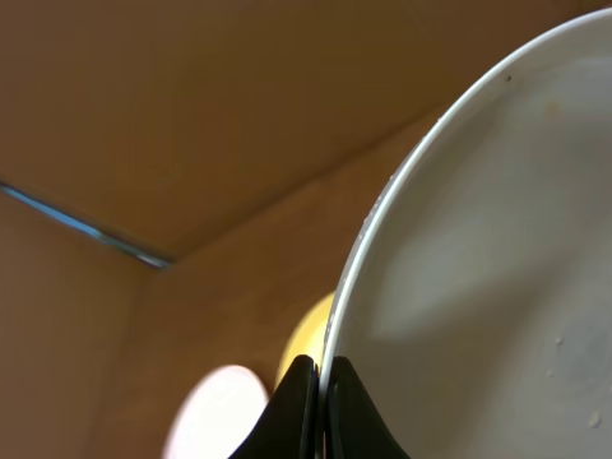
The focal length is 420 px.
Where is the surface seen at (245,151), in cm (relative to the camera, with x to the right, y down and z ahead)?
(-8.8, -11.5, 61.3)

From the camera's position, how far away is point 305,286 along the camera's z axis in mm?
528

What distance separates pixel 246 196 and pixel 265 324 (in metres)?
0.24

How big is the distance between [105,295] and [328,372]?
0.86 meters

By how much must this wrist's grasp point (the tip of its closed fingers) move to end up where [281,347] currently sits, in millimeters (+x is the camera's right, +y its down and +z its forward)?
(-32, 108, 406)

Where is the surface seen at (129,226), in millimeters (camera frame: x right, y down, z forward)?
(-334, -6, 796)

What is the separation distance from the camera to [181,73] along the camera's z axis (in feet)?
1.69

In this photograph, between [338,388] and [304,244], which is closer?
[338,388]

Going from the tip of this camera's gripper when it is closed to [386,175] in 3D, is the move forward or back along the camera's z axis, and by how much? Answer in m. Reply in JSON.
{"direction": "forward", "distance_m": 0.432}

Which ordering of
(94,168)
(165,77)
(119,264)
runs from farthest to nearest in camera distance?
(119,264) → (94,168) → (165,77)

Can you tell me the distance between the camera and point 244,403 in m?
0.49

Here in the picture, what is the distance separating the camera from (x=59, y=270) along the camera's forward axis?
0.79 metres

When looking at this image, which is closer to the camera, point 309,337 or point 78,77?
point 309,337

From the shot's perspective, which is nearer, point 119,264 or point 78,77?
point 78,77

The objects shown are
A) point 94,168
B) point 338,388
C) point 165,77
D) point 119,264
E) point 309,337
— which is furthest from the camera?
point 119,264

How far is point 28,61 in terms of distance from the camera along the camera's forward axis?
0.52 m

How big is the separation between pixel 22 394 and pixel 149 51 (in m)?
0.60

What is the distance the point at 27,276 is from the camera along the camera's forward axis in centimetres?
75.6

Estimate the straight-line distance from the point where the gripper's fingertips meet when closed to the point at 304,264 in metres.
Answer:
0.46

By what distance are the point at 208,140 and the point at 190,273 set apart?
28.9cm

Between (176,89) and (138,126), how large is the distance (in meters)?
0.10

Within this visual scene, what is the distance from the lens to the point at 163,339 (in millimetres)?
721

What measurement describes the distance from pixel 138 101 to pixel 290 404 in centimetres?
56.9

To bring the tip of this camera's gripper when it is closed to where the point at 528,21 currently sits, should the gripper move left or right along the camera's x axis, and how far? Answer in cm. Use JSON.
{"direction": "right", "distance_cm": 23.7}

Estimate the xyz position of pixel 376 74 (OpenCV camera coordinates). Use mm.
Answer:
(85, -186, 495)

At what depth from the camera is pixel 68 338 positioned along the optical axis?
2.528 ft

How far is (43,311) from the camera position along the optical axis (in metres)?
0.76
